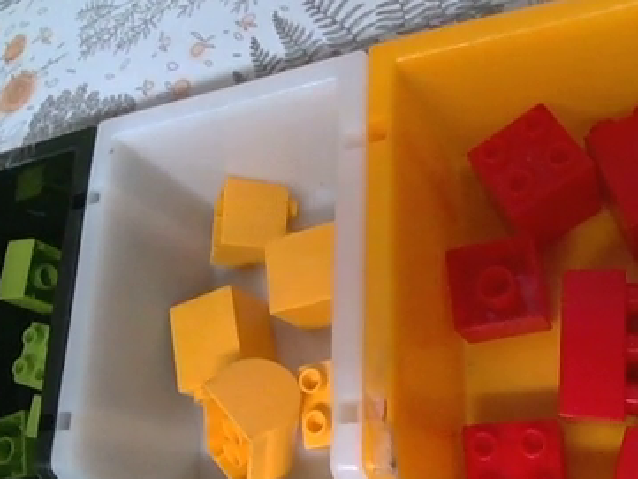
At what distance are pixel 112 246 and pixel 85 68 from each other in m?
0.21

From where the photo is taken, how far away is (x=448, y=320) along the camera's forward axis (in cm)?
24.8

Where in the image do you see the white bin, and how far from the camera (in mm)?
(145,407), 275 mm

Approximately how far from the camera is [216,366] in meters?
0.28

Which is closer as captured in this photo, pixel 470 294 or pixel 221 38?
pixel 470 294

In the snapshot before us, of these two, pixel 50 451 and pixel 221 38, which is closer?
pixel 50 451

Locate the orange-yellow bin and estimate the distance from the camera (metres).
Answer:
(578, 36), 0.216 metres

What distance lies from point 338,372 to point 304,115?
10.3cm

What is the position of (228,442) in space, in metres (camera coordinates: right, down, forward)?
(-0.035, 0.080, 0.266)

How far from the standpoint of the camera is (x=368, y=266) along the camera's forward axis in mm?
211

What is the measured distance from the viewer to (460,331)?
0.25m

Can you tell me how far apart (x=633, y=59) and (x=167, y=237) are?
194 mm

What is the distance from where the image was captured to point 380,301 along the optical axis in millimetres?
205

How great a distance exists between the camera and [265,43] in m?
0.38

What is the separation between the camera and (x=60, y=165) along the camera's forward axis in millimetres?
307

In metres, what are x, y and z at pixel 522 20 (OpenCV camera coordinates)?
(0.063, -0.067, 0.218)

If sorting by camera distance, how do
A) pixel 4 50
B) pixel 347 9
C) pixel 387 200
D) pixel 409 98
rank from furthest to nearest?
pixel 4 50, pixel 347 9, pixel 409 98, pixel 387 200

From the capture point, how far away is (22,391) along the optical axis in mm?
362

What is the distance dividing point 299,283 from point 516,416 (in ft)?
0.32
